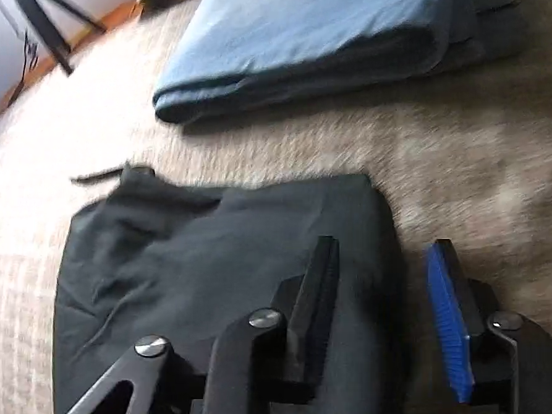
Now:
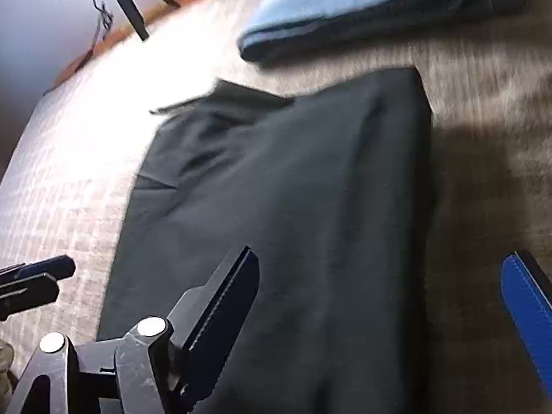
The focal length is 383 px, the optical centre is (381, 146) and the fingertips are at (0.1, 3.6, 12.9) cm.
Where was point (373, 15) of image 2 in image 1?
[317, 70]
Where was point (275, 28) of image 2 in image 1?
[193, 86]
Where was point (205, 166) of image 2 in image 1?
[121, 296]
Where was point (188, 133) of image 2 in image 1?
[98, 245]
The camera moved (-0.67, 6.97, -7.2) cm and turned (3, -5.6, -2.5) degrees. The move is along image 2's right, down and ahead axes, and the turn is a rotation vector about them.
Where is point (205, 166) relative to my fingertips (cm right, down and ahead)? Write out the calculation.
Match in image 1: (121, 296)
Lens distortion: too large to triangulate
Estimated depth ≈ 24.3 cm
Right of the camera ≈ -12.1 cm
Down from the camera ≈ 1.4 cm
From the fingertips = (right, down, depth) - fingertips = (-12.1, 1.4, 24.3) - (0.1, 3.6, 12.9) = (-12.2, -2.2, 11.4) cm
Between the fingers? no
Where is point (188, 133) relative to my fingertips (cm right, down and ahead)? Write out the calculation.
Match in image 1: (98, 245)
Lens distortion: too large to triangulate
Estimated depth ≈ 26.4 cm
Right of the camera ≈ -14.7 cm
Down from the camera ≈ -1.0 cm
From the fingertips = (right, down, depth) - fingertips = (-14.7, -1.0, 26.4) - (0.1, 3.6, 12.9) = (-14.8, -4.6, 13.5) cm
Between the fingers? no
